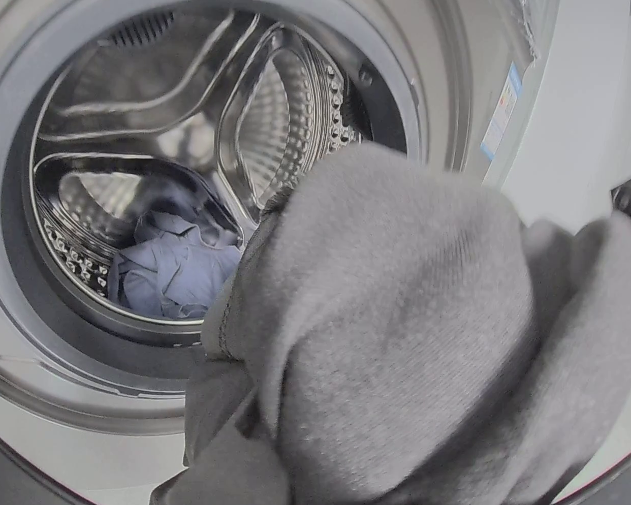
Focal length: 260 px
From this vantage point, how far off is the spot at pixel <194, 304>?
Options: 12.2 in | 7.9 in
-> 12.2 in
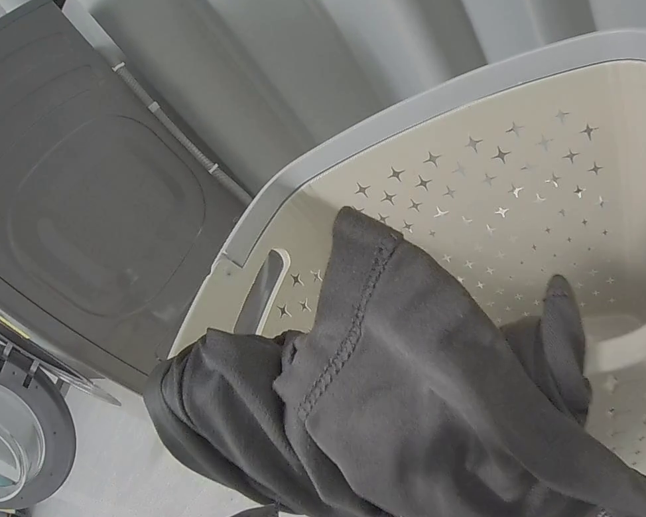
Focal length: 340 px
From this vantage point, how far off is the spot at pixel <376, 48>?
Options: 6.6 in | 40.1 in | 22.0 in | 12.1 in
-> 22.0 in
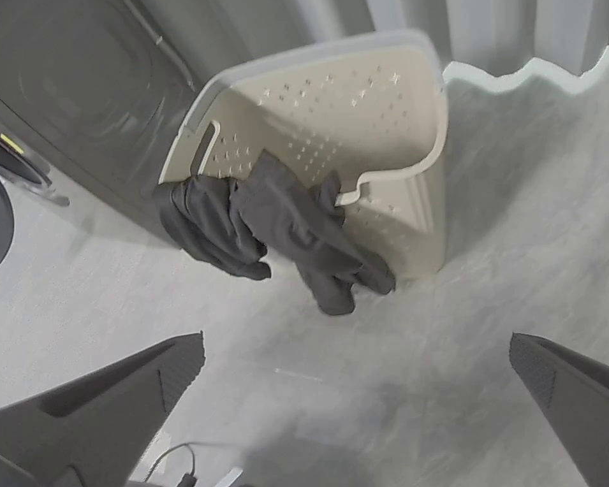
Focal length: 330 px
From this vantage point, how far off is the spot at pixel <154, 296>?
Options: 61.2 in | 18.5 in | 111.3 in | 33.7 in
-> 33.7 in
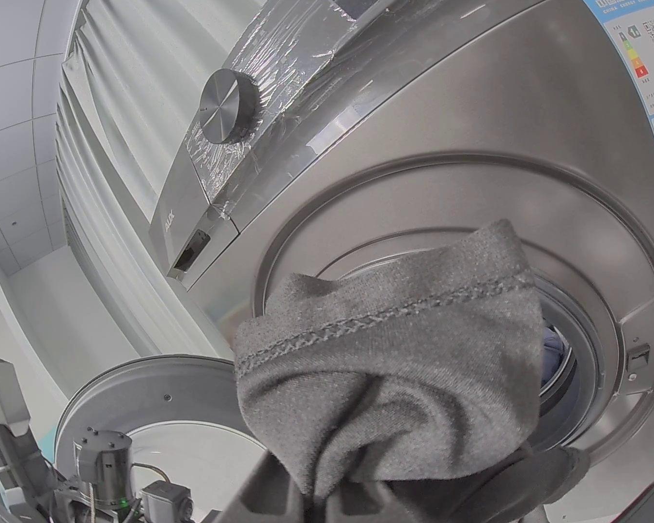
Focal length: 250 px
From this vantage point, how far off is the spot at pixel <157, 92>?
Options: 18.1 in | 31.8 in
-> 31.8 in
